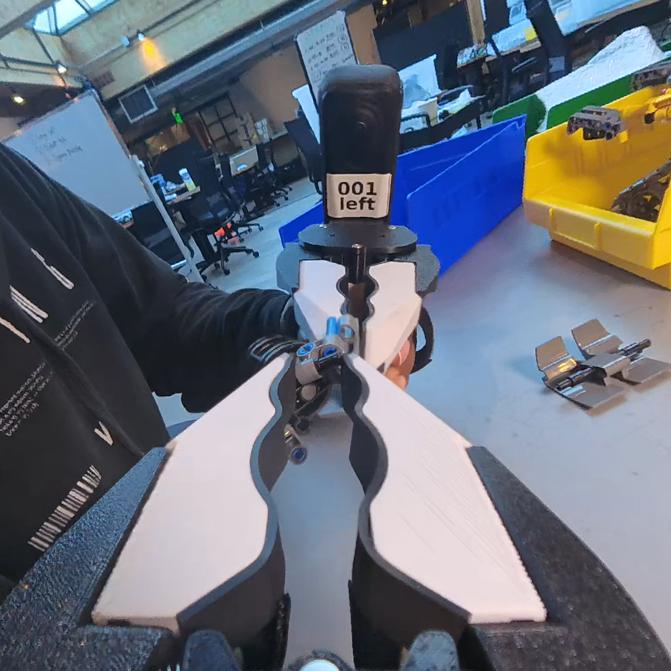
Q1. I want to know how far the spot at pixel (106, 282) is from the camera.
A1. About 39.7 cm from the camera.

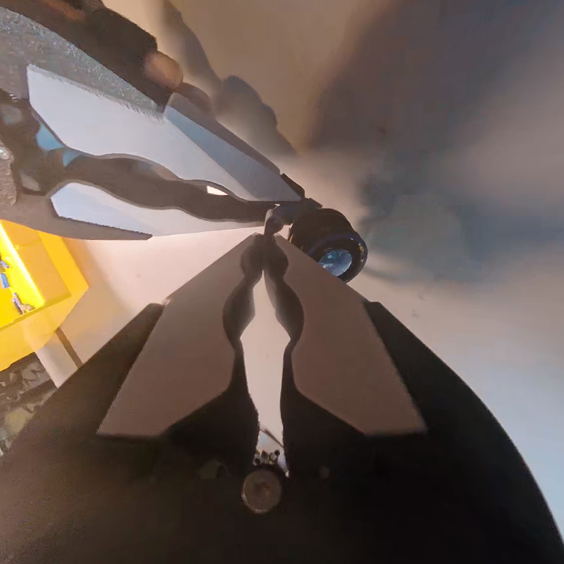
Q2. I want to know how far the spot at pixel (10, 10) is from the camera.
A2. About 8.8 cm from the camera.

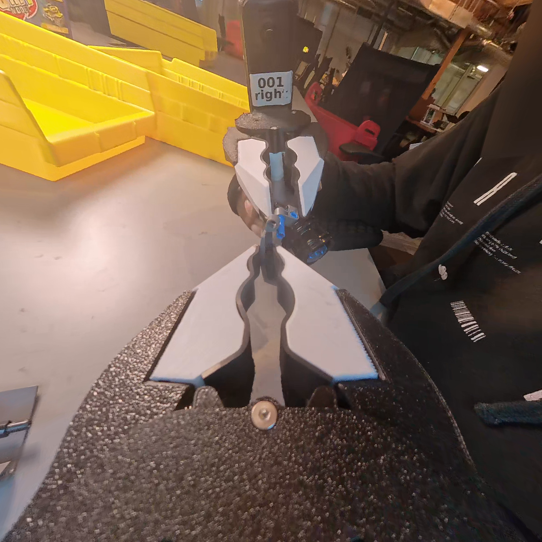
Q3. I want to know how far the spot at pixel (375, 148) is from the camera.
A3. About 106.4 cm from the camera.

